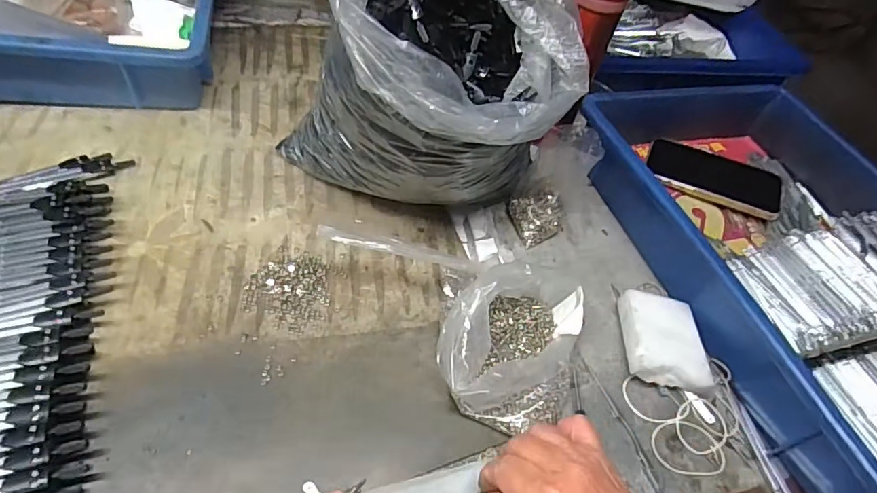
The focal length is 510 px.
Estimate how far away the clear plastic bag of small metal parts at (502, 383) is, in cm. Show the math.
Endpoints: (512, 261), (511, 435)
Real size: about 13.5 cm
Size in pixels = sqrt((512 - 511)^2 + (435 - 261)^2) = 174 px
Depth = focal length * real size / size in pixels = 510 * 13.5 / 174 = 39.6 cm
